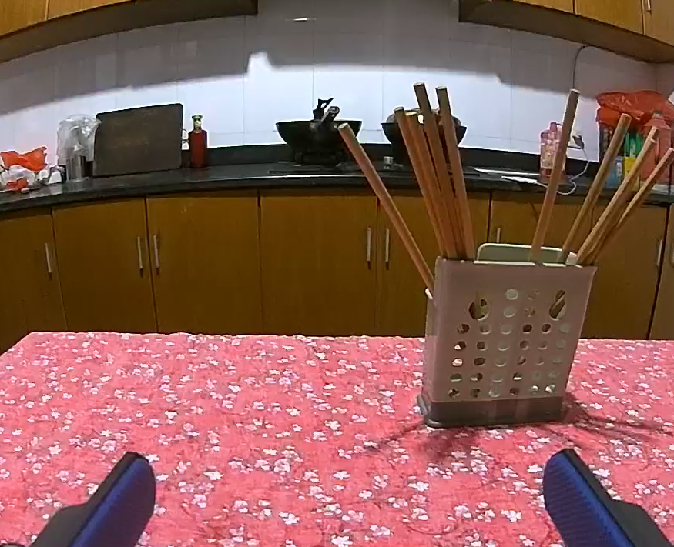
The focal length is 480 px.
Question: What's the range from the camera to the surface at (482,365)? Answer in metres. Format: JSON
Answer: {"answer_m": 0.358}

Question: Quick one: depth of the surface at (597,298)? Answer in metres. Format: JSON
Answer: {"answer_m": 1.601}

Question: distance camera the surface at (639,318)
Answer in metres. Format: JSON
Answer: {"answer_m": 1.631}

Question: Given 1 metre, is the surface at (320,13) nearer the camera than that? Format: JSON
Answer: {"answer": false}

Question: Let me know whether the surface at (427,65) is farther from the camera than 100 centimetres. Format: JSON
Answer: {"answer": true}

